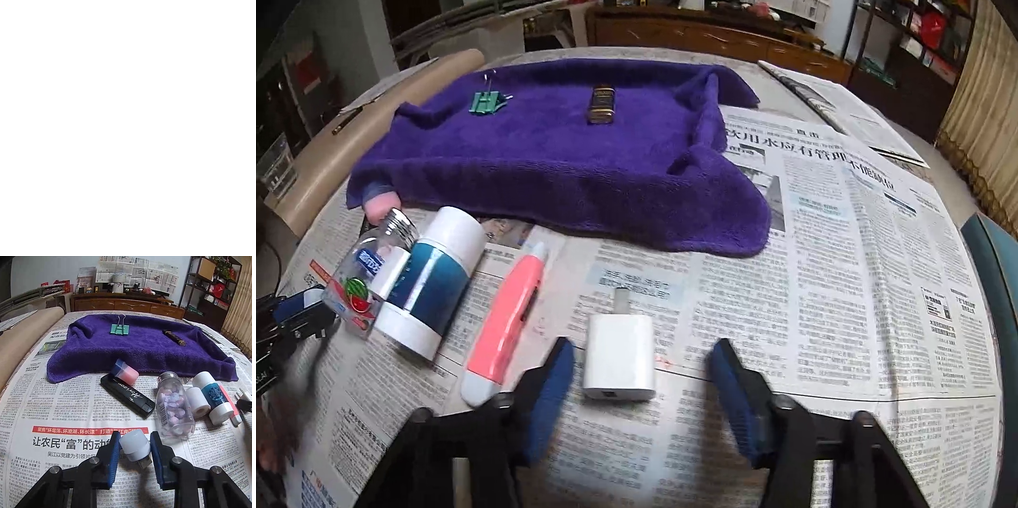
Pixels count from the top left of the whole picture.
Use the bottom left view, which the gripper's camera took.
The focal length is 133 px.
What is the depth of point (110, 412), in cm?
15.0
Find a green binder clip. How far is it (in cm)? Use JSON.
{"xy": [119, 329], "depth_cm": 27.6}
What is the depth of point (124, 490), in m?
0.100
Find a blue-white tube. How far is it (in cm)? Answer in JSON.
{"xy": [213, 398], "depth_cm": 15.3}
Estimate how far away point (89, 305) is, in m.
1.530
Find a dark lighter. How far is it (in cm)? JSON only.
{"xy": [174, 337], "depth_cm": 30.0}
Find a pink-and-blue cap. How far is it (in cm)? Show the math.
Pixel: (125, 373)
Opposite edges: (114, 365), (136, 379)
Apparent span = sqrt((136 - 114)^2 + (379 - 365)^2) = 26 px
True span: about 3.3 cm
Depth = focal length * true span / apparent span = 133 * 3.3 / 26 = 16.9 cm
